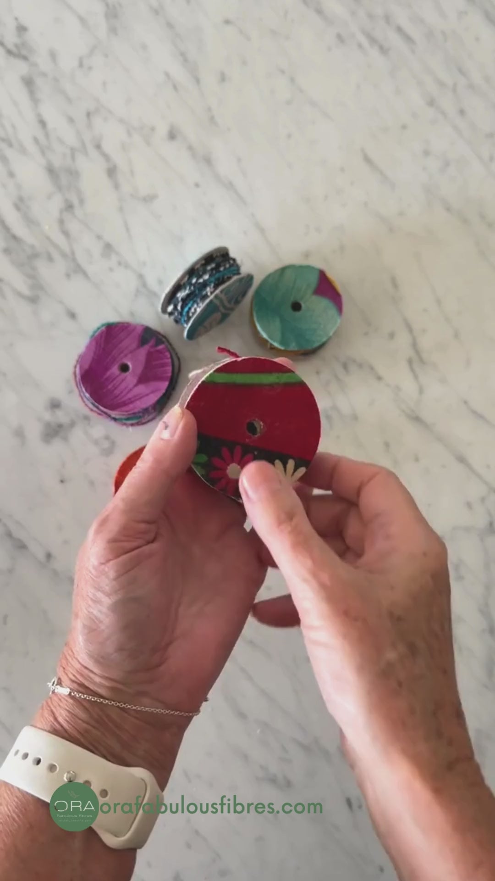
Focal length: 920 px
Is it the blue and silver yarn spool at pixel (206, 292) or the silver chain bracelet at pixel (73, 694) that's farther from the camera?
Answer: The blue and silver yarn spool is further away.
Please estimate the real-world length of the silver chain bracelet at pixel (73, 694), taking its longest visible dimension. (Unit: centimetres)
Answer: around 6.0 cm
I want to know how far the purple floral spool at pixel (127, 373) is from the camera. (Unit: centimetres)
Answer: 45.5 cm or so.
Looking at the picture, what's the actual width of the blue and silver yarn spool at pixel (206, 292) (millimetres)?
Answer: 42 mm, roughly.
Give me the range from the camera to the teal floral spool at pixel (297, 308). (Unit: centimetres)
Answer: Roughly 47.0 cm.
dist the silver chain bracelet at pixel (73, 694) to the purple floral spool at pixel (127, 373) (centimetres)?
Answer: Straight line: 16.4 cm.
